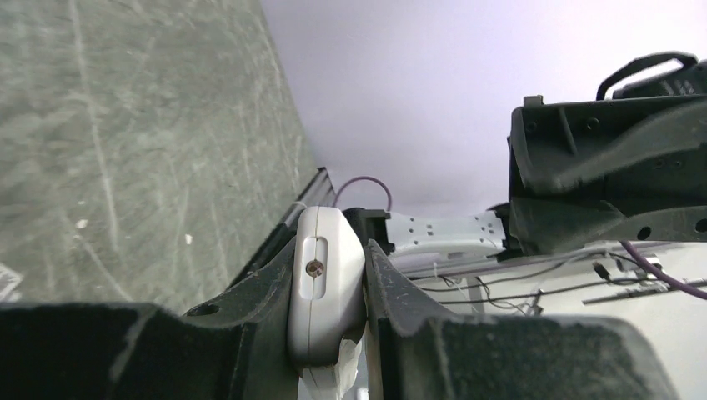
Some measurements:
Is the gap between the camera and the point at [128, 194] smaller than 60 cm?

Yes.

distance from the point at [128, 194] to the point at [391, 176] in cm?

Roughly 56.3 cm.

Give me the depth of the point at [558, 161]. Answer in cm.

Roughly 15.8 cm.

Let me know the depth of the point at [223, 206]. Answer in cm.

Roughly 42.0 cm.

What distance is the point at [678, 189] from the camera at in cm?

Roughly 19.1 cm.

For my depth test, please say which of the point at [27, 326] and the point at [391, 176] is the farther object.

The point at [391, 176].

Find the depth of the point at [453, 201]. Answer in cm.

Roughly 79.2 cm.

